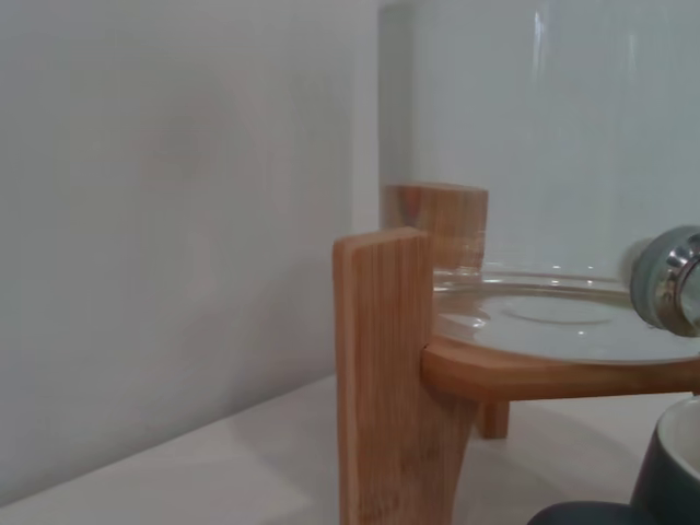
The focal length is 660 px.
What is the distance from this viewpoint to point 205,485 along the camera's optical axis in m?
0.336

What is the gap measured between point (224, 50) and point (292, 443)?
0.221 m

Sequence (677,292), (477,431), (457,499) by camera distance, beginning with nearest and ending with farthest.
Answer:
(677,292) < (457,499) < (477,431)

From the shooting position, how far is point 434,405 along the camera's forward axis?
24.1cm

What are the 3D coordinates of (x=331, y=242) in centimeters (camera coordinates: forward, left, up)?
(45.4, 0.7, 1.6)

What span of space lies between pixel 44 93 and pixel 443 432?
0.759 ft

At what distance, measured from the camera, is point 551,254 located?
27.6 cm

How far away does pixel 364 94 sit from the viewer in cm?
44.8

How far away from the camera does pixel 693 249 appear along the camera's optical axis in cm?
19.8

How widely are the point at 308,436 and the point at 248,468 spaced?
4.4 cm

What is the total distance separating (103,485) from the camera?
0.338m

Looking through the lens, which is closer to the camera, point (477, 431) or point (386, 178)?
point (386, 178)

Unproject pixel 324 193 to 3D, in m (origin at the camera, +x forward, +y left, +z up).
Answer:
(0.441, 0.012, 0.048)

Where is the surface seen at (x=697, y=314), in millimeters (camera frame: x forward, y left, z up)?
(198, -104, -14)

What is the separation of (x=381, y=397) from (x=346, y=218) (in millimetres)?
243

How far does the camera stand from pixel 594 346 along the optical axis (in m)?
0.230

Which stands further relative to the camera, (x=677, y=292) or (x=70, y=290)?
(x=70, y=290)

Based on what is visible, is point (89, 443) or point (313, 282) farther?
point (313, 282)

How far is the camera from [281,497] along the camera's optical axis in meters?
0.326

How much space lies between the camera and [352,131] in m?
0.447

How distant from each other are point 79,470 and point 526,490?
23.3cm

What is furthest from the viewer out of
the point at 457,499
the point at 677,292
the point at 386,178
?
the point at 457,499

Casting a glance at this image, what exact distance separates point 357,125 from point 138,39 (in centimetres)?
16.1
